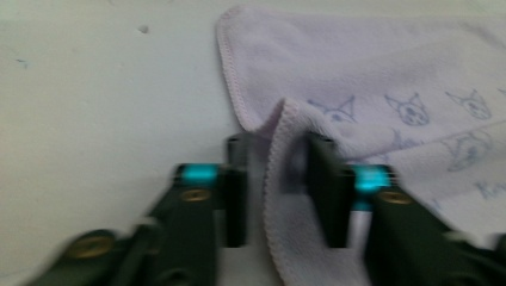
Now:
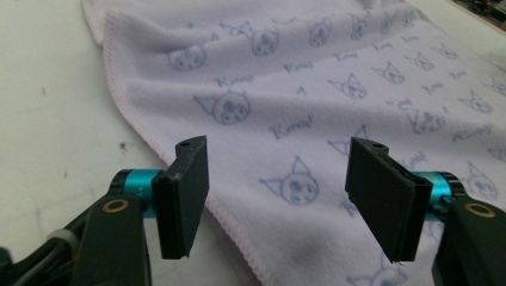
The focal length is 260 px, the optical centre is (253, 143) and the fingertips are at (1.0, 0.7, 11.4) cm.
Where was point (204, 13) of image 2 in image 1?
[370, 81]
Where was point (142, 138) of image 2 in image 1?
out of view
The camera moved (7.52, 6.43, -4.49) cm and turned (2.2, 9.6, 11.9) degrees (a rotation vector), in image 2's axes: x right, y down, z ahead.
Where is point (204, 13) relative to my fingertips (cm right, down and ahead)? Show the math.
Match in image 1: (370, 81)
Lens distortion: small
Without the rotation = (370, 81) rotated by (-2.2, -9.6, -11.9) degrees = (307, 77)
Shift in x = 307 - 204 = 103 px
Pixels from centre = 307 - 253 = 54 px
Depth = (focal length · move right - pixels from centre · move ahead) / shift = (260 · 7.52 - 54 · (-4.49)) / 103 = (1955.2 - (-242.46)) / 103 = 2197.66 / 103 = 21.3 cm
Right of the camera = (x - centre x) · depth / focal length = (204 - 253) · 21.3 / 260 = -4.0 cm
Down from the camera = (y - centre y) · depth / focal length = (13 - 143) · 21.3 / 260 = -10.7 cm
Offset = (right, down, depth) - fingertips = (-4.0, -10.7, 21.3) - (1.0, 0.7, 11.4) = (-5.0, -11.4, 9.9) cm
Between the fingers? no
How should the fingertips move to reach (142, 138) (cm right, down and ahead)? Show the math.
Match in image 1: out of view, so can't triangulate
Depth ≈ 13.6 cm
Right of the camera = (x - centre x) · depth / focal length = (142 - 253) · 13.6 / 260 = -5.8 cm
Down from the camera = (y - centre y) · depth / focal length = (138 - 143) · 13.6 / 260 = -0.3 cm
Offset = (right, down, depth) - fingertips = (-5.8, -0.3, 13.6) - (1.0, 0.7, 11.4) = (-6.8, -1.0, 2.2) cm
Between the fingers? no
